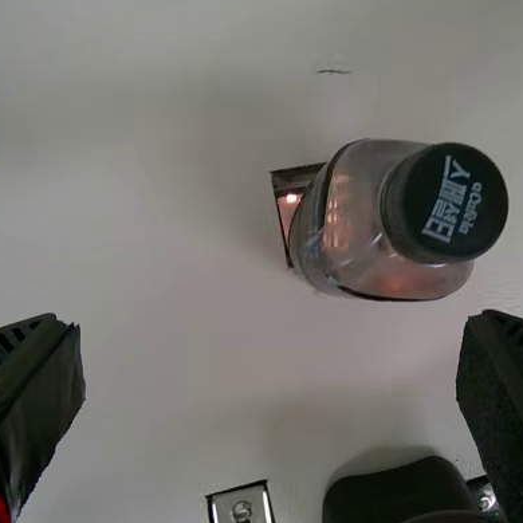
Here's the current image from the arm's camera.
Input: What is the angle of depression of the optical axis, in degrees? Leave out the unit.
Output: 84
